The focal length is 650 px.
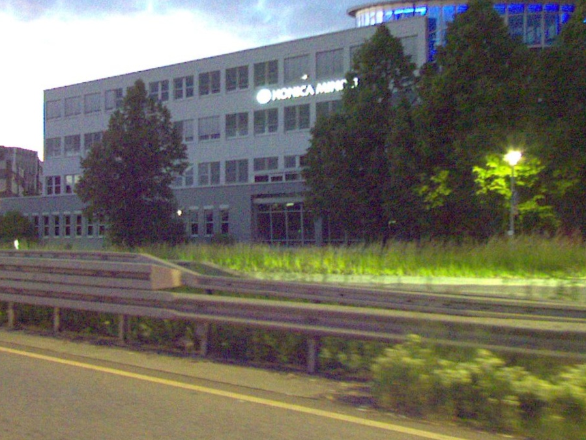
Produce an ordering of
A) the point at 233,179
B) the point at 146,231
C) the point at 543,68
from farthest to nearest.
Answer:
the point at 233,179, the point at 146,231, the point at 543,68

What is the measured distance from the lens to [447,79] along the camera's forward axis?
30.0m

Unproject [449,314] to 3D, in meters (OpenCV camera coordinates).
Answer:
(1.33, 0.81, 6.07)

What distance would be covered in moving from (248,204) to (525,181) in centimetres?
2145

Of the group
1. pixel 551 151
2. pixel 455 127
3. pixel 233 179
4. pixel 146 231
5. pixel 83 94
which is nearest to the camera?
pixel 551 151

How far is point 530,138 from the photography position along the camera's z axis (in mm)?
27202

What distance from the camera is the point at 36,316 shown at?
30.8 feet

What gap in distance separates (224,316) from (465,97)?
23.4 m

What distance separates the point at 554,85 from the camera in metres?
31.5

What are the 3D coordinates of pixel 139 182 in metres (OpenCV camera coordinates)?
(-9.35, -2.21, 38.62)

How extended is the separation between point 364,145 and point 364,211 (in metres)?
3.21

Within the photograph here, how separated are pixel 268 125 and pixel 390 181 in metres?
18.9

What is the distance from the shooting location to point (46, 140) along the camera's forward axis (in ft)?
200

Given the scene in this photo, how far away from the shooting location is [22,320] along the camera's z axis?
9474 mm

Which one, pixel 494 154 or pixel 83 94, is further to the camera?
pixel 83 94

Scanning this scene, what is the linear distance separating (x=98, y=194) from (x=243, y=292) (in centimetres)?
3227

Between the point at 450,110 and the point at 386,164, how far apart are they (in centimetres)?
498

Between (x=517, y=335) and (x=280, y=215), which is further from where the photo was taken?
(x=280, y=215)

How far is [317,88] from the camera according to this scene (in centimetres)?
4922

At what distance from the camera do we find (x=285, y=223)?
5024cm

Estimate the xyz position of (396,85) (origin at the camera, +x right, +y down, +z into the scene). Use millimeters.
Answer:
(5577, -7345, 38176)

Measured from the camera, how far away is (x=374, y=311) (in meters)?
7.31

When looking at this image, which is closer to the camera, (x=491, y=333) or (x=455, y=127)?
(x=491, y=333)
